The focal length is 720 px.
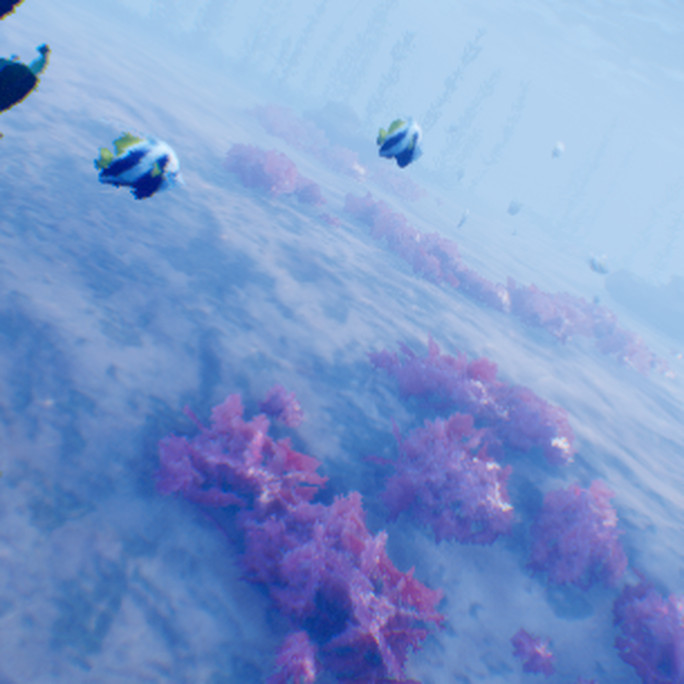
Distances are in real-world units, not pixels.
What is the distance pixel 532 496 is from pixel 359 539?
2622mm

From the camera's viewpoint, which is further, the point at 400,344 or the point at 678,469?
the point at 678,469

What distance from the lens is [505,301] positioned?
49.0 ft

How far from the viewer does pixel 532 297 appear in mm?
15482

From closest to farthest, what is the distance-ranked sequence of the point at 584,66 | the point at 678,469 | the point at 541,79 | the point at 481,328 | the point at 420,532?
the point at 420,532
the point at 678,469
the point at 481,328
the point at 584,66
the point at 541,79

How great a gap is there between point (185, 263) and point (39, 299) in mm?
2218

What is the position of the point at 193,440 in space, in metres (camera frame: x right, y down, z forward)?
(-1.27, 0.81, 6.78)

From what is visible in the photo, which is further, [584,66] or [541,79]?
[541,79]

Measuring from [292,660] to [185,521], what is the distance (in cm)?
143

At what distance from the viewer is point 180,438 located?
672 cm

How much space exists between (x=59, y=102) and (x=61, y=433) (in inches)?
333

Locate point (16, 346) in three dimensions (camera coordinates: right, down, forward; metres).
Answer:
(-2.87, -0.03, 6.86)

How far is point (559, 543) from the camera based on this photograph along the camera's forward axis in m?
7.57

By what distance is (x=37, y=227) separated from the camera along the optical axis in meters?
8.40

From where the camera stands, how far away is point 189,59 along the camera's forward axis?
33129 millimetres

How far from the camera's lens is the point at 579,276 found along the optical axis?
30.1 meters

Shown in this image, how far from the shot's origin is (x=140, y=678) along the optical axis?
214 inches

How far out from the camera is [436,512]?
7776 millimetres

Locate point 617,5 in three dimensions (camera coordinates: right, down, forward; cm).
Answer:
(1430, -1736, 3361)

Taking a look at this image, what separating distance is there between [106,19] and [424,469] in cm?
3036

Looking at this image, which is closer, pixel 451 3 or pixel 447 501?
pixel 447 501

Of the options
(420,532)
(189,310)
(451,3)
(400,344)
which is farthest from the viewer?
(451,3)

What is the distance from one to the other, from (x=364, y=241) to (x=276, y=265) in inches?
176
